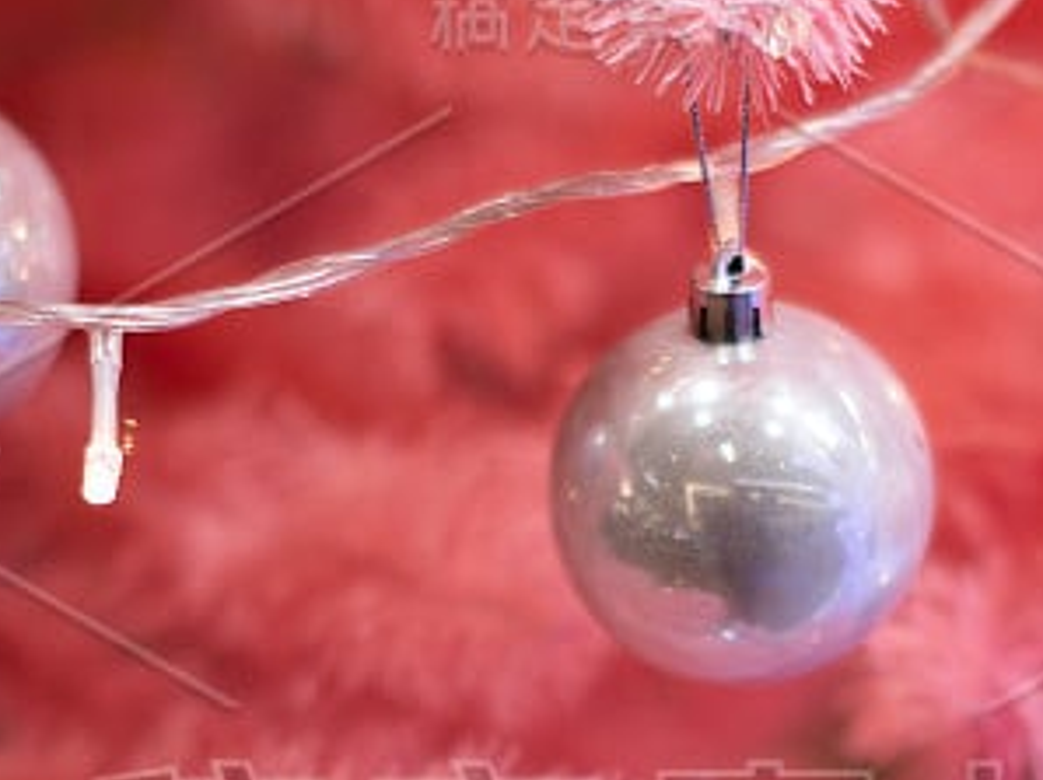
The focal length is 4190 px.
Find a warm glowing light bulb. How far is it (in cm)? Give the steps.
Pixel: (106, 421)
Opposite edges: (103, 505), (106, 327)
Span in the image = sqrt((106 - 103)^2 + (505 - 327)^2) = 178 px
Real span: about 2.8 cm
Distance = focal length * real span / span in the image = 4190 * 2.8 / 178 = 65.9 cm
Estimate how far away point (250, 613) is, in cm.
78.3
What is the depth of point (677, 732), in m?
0.831
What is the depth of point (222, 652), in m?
0.795
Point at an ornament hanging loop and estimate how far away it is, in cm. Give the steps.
Pixel: (729, 253)
Opposite edges: (729, 341), (743, 82)
Span in the image = sqrt((743 - 729)^2 + (341 - 82)^2) = 259 px
Real span: about 4.2 cm
Distance = focal length * real span / span in the image = 4190 * 4.2 / 259 = 67.9 cm
